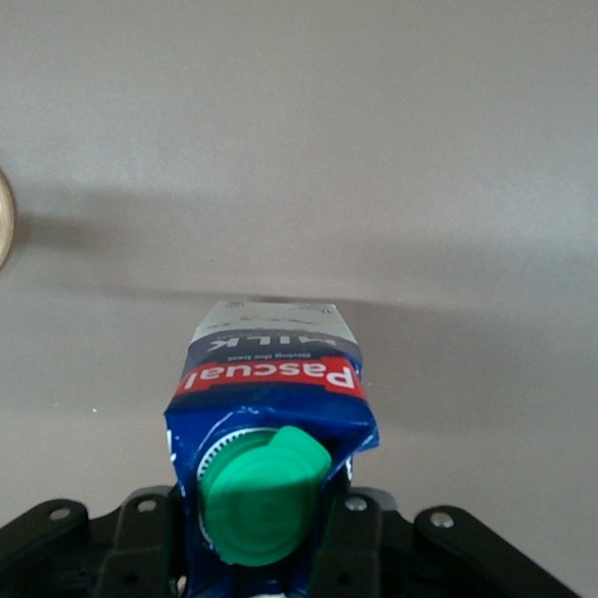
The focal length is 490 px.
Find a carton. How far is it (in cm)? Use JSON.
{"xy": [267, 370], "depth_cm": 15.2}
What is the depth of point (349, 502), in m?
0.12
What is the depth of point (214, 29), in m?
0.34
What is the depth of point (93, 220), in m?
0.35
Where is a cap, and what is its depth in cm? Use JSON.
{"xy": [259, 523], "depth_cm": 11.6}
